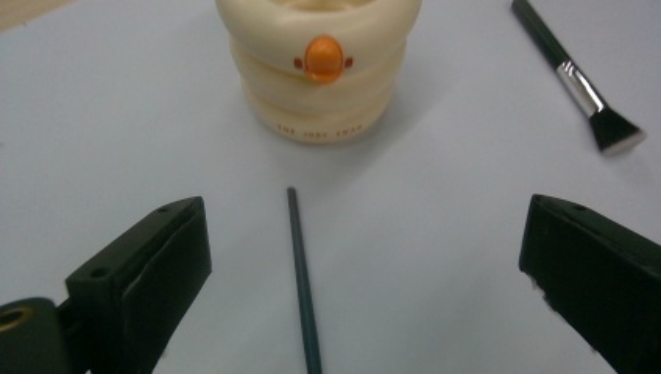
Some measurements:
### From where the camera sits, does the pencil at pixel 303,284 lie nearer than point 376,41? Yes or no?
no

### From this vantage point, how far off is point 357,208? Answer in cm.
roughly 21.4 centimetres

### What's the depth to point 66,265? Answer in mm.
roughly 195 millimetres

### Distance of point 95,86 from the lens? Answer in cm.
roughly 24.0 centimetres

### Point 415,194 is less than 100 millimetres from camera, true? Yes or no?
no

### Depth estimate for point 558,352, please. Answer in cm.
roughly 18.7 centimetres

